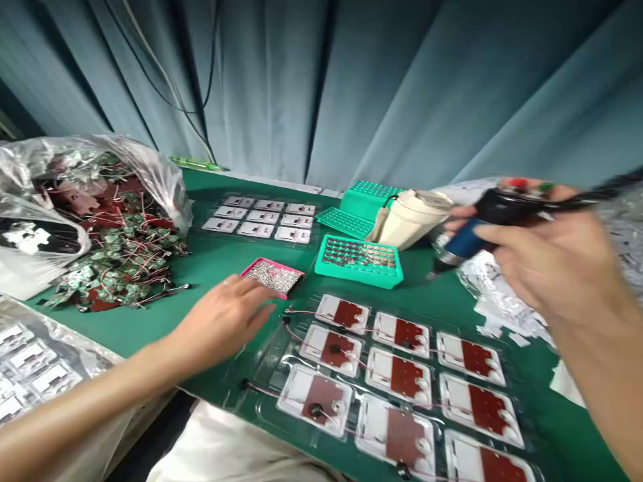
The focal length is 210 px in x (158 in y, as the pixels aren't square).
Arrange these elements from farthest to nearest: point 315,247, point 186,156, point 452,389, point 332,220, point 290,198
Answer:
point 186,156
point 290,198
point 332,220
point 315,247
point 452,389

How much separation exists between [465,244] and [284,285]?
0.239m

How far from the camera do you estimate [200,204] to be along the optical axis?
0.482 metres

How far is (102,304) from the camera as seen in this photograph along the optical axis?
247 mm

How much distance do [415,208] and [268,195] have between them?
354 mm

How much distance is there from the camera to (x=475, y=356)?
0.314 meters

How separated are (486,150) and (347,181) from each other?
29.0 cm

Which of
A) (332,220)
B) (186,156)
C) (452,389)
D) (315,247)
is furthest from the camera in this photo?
(186,156)

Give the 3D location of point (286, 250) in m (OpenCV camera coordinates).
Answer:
(-0.070, 0.024, 0.411)

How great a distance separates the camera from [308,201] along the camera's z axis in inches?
22.76

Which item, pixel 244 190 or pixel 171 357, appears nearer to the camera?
pixel 171 357

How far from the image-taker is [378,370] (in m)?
0.268

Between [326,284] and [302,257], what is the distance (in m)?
0.080

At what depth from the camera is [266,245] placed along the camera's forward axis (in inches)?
16.08

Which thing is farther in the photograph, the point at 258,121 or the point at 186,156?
the point at 186,156

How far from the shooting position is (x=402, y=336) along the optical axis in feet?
1.023

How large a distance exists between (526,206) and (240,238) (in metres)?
0.378

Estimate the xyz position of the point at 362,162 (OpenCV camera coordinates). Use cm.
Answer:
(10.1, -27.6, 59.7)

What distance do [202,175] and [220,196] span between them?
17.1 centimetres

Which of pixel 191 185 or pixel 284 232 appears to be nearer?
pixel 284 232

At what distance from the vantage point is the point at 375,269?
14.48 inches

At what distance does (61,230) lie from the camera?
0.854 ft

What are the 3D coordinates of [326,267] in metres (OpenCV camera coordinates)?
(0.005, 0.057, 0.355)
